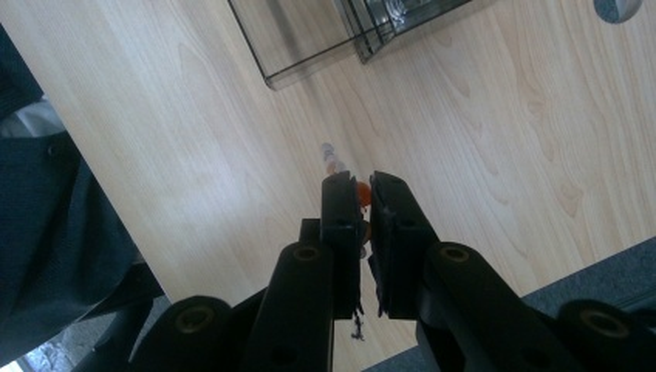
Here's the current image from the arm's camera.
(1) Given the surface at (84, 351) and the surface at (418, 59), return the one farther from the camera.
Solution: The surface at (84, 351)
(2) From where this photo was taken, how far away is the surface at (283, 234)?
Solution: About 33.4 cm
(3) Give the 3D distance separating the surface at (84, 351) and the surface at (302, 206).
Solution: About 106.6 cm
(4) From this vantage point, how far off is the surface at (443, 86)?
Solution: About 32.2 cm
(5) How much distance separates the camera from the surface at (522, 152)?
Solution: About 34.0 cm
